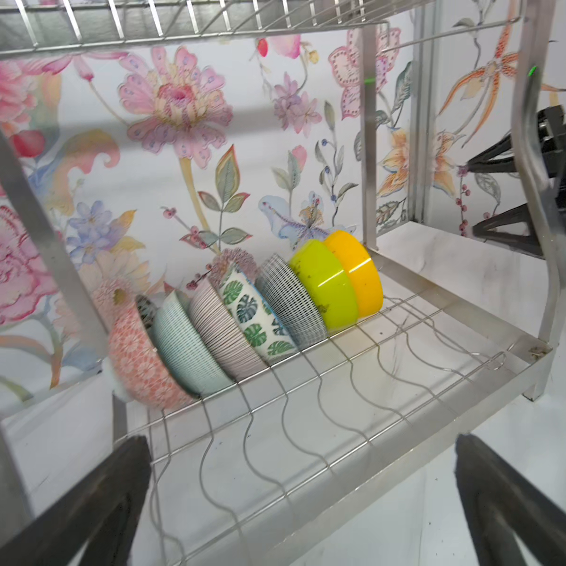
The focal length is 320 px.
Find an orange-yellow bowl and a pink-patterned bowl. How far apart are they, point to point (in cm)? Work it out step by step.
Orange-yellow bowl: at (343, 244), depth ≈ 36.8 cm
Pink-patterned bowl: at (142, 372), depth ≈ 27.5 cm
Gap across the image ≈ 21.7 cm
Depth gap = 36.8 - 27.5 = 9.3 cm
Total distance = sqrt(gap across the image^2 + depth gap^2) = sqrt(21.7^2 + 9.3^2) = 23.6 cm
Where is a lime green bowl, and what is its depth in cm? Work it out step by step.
Position in the image: (318, 270)
Edge pixels: (304, 245), (351, 324)
Span in pixels = sqrt((351 - 304)^2 + (324 - 245)^2) = 92 px
Physical span ≈ 10.1 cm
Distance from the camera = focal length * physical span / span in pixels = 320 * 10.1 / 92 = 35.1 cm
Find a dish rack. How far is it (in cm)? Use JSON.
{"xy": [293, 446], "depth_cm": 31.3}
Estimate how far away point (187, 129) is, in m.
0.464
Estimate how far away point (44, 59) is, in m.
0.360
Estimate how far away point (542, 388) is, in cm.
32.0
